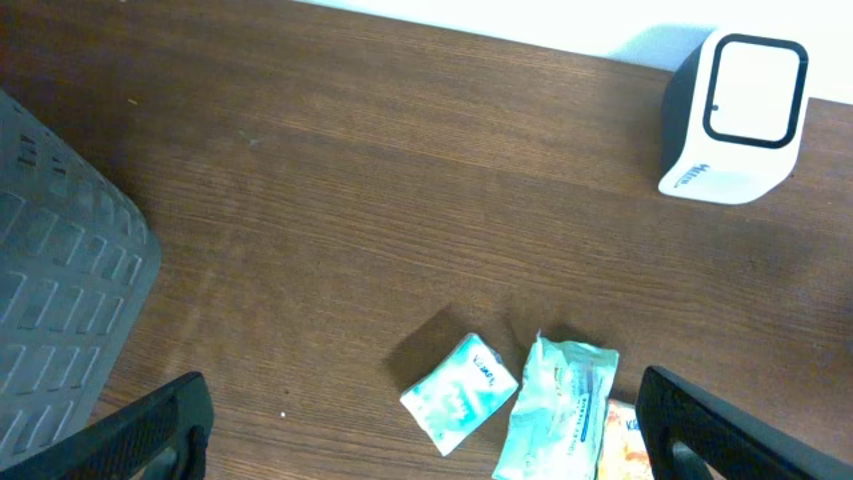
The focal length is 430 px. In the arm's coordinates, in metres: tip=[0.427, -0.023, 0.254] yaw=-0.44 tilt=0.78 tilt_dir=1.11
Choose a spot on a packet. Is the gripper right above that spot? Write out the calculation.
Packet: at (460, 394)
Where the gripper would land: (416, 389)
Error right in the image ≈ 0.032 m
Error up in the image ≈ -0.003 m
Image right, in the arm's axes = (cos(yaw), sin(yaw)) = (cos(-0.44), sin(-0.44)) = (0.905, -0.426)
Image up, in the arm's axes = (-sin(yaw), cos(yaw)) = (0.426, 0.905)
Move = error right × image right + error up × image up = 0.032 × (0.905, -0.426) + (-0.003) × (0.426, 0.905) = (0.028, -0.016) m
Target = tip + move = (0.427, -0.023) + (0.028, -0.016) = (0.455, -0.039) m
Distance to move = √(0.028² + (-0.016)²) = 0.032 m
Lined up (within 0.02 m)? 0.032 ≥ 0.02, so no
